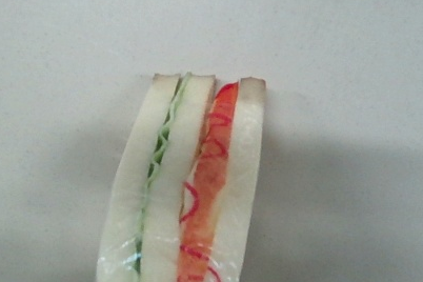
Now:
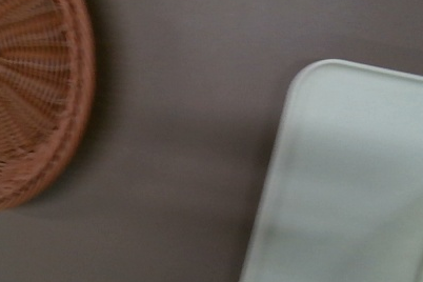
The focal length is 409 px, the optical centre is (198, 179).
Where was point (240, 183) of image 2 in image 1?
out of view
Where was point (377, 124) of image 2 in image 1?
out of view
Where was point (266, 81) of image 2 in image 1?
out of view
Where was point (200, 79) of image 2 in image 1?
out of view
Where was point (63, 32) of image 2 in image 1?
out of view
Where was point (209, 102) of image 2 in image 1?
out of view
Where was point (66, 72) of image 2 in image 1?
out of view
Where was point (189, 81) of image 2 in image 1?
out of view
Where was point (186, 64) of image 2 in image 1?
out of view
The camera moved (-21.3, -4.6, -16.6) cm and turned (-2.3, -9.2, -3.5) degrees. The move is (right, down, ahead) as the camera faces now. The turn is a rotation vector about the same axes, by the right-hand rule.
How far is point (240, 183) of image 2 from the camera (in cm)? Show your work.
Match in image 1: out of view, so can't triangulate
Estimated depth: about 38.5 cm
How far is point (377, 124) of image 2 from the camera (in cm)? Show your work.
Match in image 1: out of view, so can't triangulate
Estimated depth: about 34.7 cm
